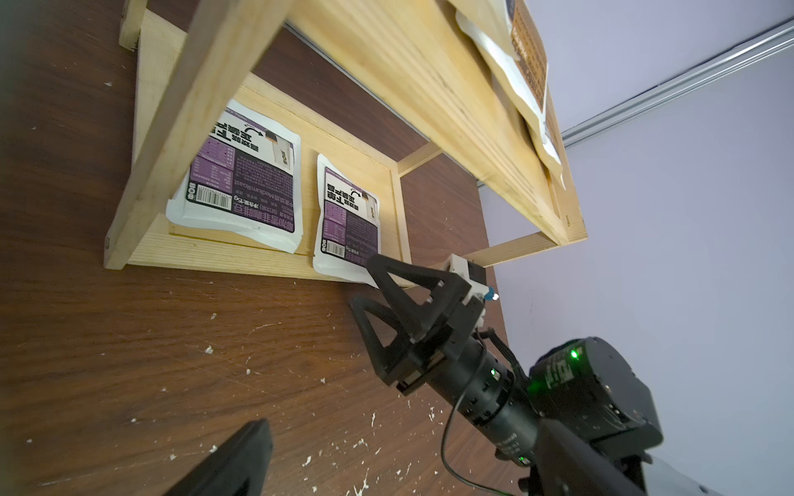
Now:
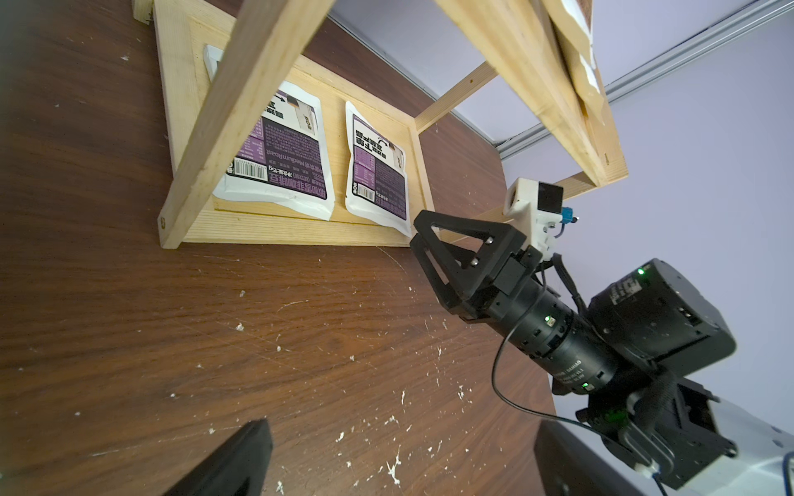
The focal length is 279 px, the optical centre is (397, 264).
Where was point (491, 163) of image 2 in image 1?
[468, 190]
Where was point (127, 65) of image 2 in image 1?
[110, 90]
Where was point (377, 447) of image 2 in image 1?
[345, 470]
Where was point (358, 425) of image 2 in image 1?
[326, 449]
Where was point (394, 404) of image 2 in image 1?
[363, 427]
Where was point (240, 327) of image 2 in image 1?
[209, 350]
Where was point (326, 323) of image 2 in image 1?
[298, 345]
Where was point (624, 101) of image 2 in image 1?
[587, 140]
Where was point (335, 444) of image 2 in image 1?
[301, 469]
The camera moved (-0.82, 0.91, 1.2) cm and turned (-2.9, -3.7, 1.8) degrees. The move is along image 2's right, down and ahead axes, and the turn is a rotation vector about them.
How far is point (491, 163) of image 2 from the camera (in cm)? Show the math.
Match in image 1: (468, 190)
Lens distortion: small
With the camera's turn undone = (468, 190) rotated by (2.9, 3.7, -1.8) degrees = (486, 171)
Shift in y = 171 - 163 = 8 px, too small to triangulate
Depth by eye: about 66.5 cm
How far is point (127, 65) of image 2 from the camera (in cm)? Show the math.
Match in image 1: (110, 90)
Lens distortion: small, but non-square pixels can throw off triangulation
Depth by eye: about 19.3 cm
